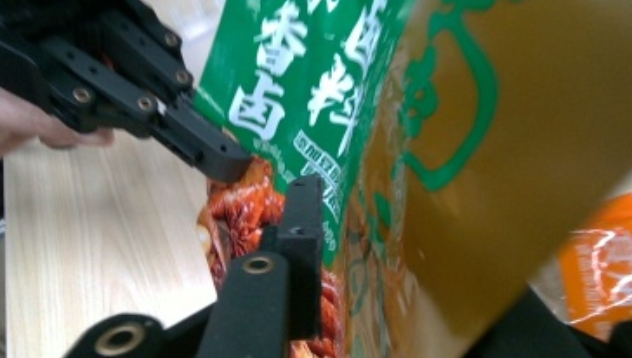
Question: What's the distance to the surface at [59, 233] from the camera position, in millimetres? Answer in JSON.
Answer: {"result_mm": 263}

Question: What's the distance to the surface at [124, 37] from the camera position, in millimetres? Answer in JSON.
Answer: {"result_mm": 170}

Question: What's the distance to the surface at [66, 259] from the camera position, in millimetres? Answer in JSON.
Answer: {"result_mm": 249}

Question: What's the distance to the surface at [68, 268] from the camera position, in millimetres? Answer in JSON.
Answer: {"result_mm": 244}

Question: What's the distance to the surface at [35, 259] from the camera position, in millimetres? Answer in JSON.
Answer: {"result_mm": 253}

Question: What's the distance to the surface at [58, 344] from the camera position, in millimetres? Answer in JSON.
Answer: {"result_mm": 214}

